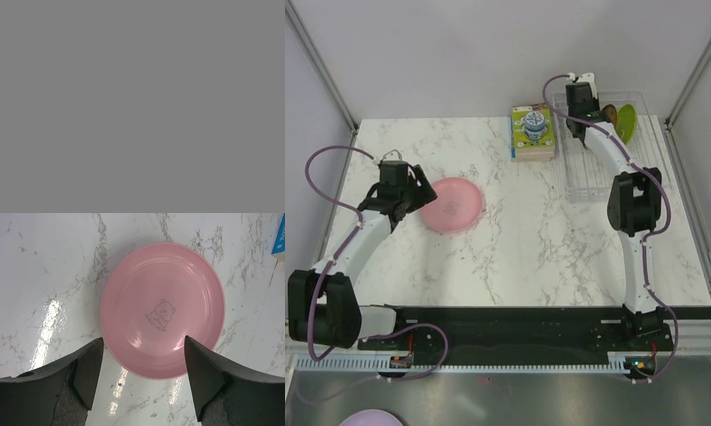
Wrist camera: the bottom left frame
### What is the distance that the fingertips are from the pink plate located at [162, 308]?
13.5 cm

